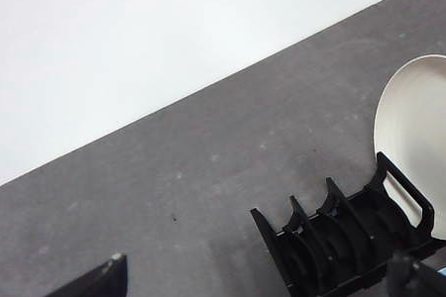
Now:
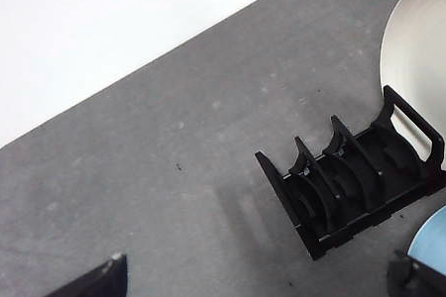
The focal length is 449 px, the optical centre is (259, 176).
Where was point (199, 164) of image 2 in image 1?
[194, 216]
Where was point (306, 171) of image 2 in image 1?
[300, 230]
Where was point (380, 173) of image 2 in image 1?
[371, 237]
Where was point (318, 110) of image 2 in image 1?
[313, 170]
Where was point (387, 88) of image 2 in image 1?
[380, 155]
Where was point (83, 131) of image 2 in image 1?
[82, 176]
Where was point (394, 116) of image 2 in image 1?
[387, 181]
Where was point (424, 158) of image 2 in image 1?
[415, 224]
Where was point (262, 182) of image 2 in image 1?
[255, 238]
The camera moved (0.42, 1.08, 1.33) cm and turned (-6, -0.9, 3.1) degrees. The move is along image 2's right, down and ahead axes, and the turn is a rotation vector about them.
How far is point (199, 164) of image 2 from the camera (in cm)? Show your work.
Same point in image 1: (194, 216)
Lens distortion: small
Corrected for the turn = (194, 216) rotated by (6, 0.9, -3.1) degrees = (202, 172)
Parallax in y = 172 − 164 = 8 px, too small to triangulate
Estimated depth ≈ 66.3 cm
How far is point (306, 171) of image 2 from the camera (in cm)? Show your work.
Same point in image 1: (300, 230)
Lens distortion: small
Corrected for the turn = (300, 230) rotated by (6, 0.9, -3.1) degrees = (308, 180)
Parallax in y = 180 − 171 = 9 px, too small to triangulate
Estimated depth ≈ 56.0 cm
